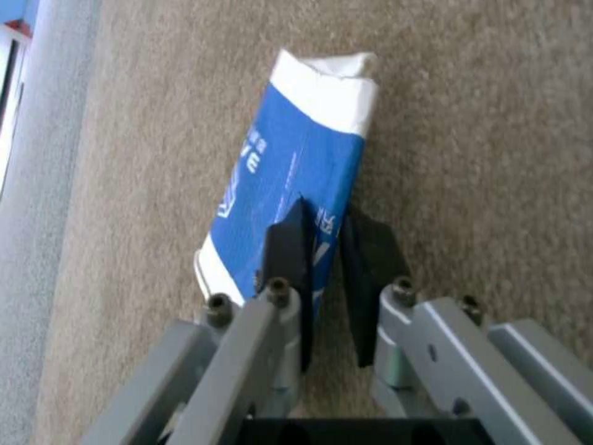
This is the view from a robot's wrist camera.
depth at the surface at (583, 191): 8.6 centimeters
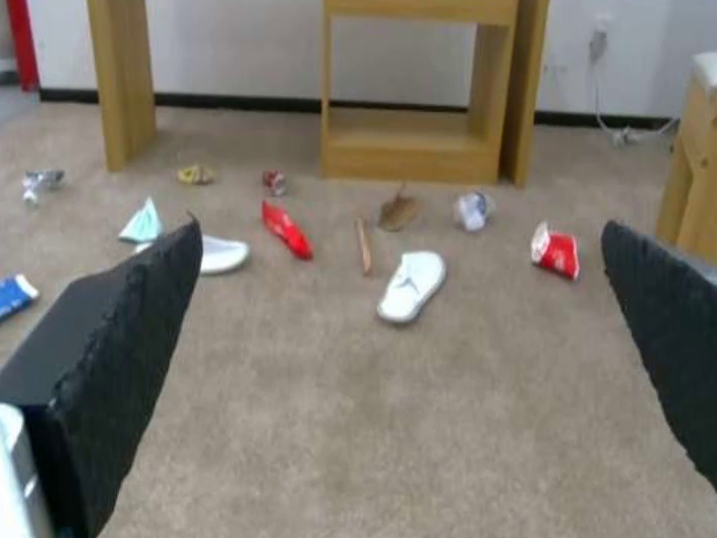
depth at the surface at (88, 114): 199.3 centimeters
